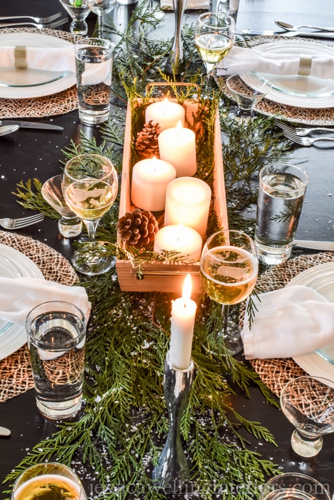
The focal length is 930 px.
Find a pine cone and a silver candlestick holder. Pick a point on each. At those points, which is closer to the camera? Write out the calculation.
Pine cone: at (137, 228), depth ≈ 143.0 cm
Silver candlestick holder: at (173, 444), depth ≈ 119.6 cm
Comparison: 119.6 < 143.0
Closer: silver candlestick holder
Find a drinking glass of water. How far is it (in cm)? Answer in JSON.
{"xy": [57, 357], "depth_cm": 125.4}
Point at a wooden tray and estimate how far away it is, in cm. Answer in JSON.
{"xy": [167, 269], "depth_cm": 140.5}
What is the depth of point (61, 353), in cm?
125.4
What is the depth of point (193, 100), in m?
1.805
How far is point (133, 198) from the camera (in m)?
1.593
